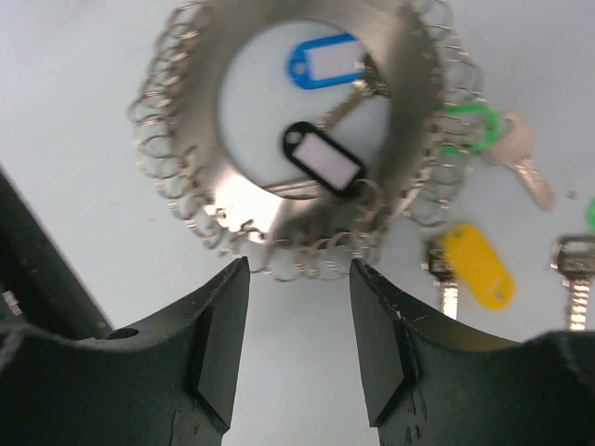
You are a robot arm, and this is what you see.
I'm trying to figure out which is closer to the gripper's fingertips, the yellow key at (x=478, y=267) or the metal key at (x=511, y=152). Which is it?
the yellow key

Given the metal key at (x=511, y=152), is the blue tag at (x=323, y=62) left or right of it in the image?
left

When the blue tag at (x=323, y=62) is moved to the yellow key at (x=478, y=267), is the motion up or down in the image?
down

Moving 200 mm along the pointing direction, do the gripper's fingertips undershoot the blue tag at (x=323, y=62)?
no

